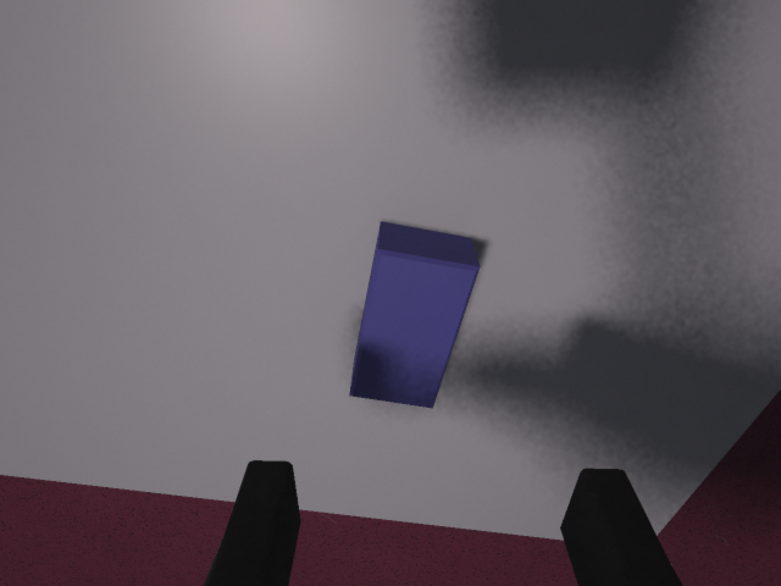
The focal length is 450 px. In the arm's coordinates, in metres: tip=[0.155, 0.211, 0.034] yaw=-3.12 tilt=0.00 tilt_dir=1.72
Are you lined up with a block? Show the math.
Block: at (411, 314)
Spot straight below the gripper: (423, 358)
Gap right in the image ~ -0.005 m
Gap up in the image ~ 0.016 m
Image right, in the arm's axes = (cos(yaw), sin(yaw)) = (cos(-3.12), sin(-3.12)) = (-1.000, -0.022)
Image up, in the arm's axes = (-sin(yaw), cos(yaw)) = (0.022, -1.000)
Move = gap right * image right + gap up * image up = -0.005 * (-1.000, -0.022) + 0.016 * (0.022, -1.000) = (0.005, -0.016) m
Goal = tip + move = (0.155, 0.211) + (0.005, -0.016) = (0.160, 0.195) m
Length of the move = sqrt(0.005**2 + (-0.016)**2) = 0.017 m
Lined up (within 0.02 m)? 0.017 < 0.02, so yes
